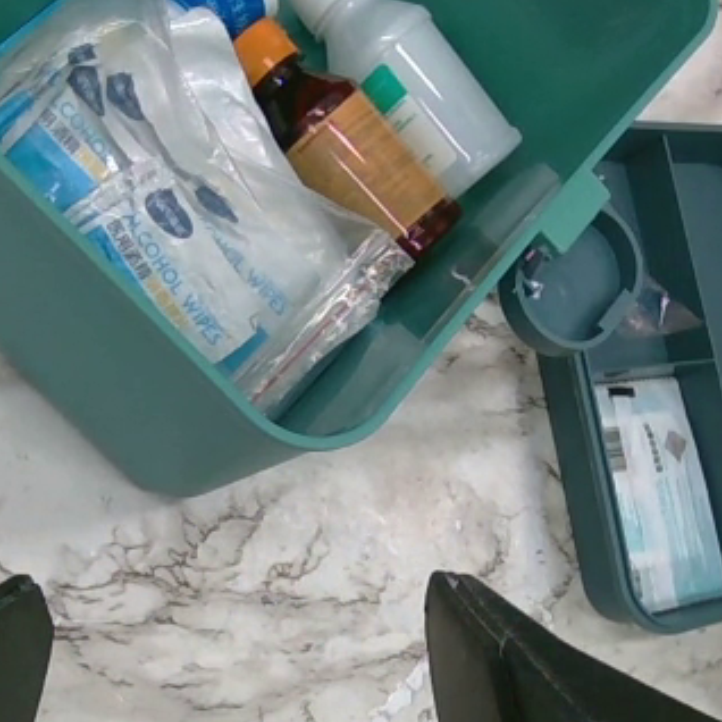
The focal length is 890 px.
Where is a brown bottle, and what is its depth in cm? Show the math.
Position in the image: (339, 141)
Endpoints: (245, 30), (426, 249)
Span in pixels = √((426 - 245)² + (249 - 30)²) = 284 px
Physical span ≈ 9.9 cm
Distance = focal length · physical span / span in pixels = 890 · 9.9 / 284 = 31.0 cm
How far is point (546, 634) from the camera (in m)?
0.112
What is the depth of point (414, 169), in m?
0.316
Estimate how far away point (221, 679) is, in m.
0.307
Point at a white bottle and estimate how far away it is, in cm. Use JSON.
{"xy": [407, 62], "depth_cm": 32.1}
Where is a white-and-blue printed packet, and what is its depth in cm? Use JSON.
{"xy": [657, 496], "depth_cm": 38.1}
